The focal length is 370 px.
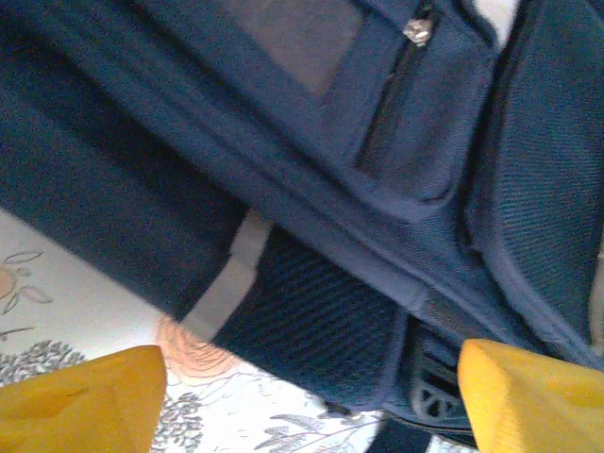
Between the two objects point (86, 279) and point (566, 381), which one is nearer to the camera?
point (566, 381)

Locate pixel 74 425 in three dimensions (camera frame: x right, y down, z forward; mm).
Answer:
(-39, 33, 61)

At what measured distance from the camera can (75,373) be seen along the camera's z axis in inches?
3.00

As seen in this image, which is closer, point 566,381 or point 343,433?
point 566,381

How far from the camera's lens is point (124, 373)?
0.251ft

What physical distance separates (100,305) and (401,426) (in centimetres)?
15.9

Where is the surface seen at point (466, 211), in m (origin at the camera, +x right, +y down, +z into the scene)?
(0.071, -0.007, 0.161)

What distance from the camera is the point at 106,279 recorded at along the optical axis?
0.145m

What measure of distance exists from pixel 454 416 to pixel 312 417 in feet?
0.209

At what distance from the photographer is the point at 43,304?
0.439 feet

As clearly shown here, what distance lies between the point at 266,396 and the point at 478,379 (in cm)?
10.8

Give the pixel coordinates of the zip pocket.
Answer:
[406, 132]

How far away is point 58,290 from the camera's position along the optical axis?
0.448 feet

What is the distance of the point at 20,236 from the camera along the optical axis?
0.441ft

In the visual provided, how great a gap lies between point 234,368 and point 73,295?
71mm

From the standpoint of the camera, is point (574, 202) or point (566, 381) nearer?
point (566, 381)

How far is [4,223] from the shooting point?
13.3 cm

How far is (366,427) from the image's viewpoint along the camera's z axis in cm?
18.7
